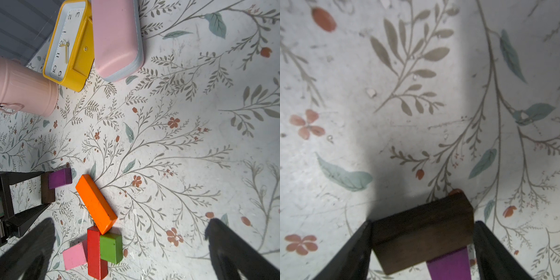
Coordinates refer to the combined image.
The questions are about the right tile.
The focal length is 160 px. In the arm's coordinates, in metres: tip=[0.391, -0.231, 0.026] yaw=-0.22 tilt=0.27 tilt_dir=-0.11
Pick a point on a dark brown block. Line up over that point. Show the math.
Dark brown block: at (420, 231)
Spot straight below the gripper: (424, 229)
Error right in the image ≈ -0.005 m
Error up in the image ≈ 0.007 m
Image right, in the arm's axes = (cos(yaw), sin(yaw)) = (cos(-0.22), sin(-0.22)) = (0.976, -0.218)
Image up, in the arm's axes = (-sin(yaw), cos(yaw)) = (0.218, 0.976)
Move = error right · image right + error up · image up = -0.005 · (0.976, -0.218) + 0.007 · (0.218, 0.976) = (-0.003, 0.008) m
New position = tip + move = (0.391, -0.231) + (-0.003, 0.008) = (0.388, -0.223) m
Distance to move = √((-0.003)² + 0.008²) = 0.009 m
Already lined up (within 0.02 m)? 0.009 < 0.02, so yes
